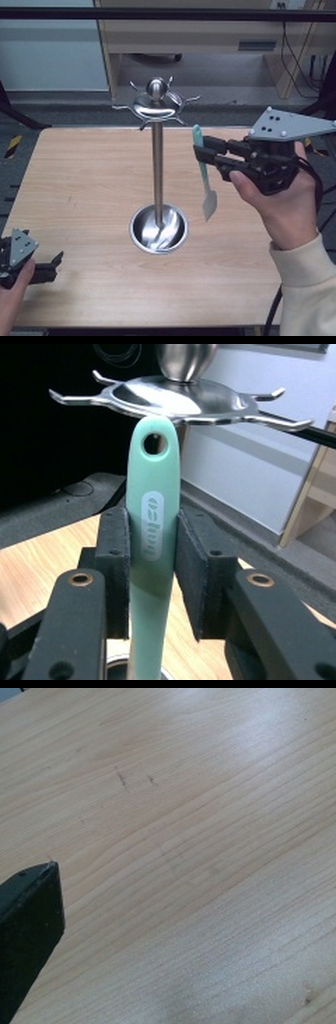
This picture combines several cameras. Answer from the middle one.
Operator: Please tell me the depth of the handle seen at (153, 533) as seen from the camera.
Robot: Roughly 10.0 centimetres.
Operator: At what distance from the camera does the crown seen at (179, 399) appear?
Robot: Roughly 14.8 centimetres.
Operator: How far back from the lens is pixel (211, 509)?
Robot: Roughly 189.6 centimetres.
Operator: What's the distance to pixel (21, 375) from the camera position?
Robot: Roughly 134.1 centimetres.
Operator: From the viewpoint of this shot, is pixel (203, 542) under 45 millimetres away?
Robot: No.
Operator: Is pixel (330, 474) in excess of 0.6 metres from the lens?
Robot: Yes.
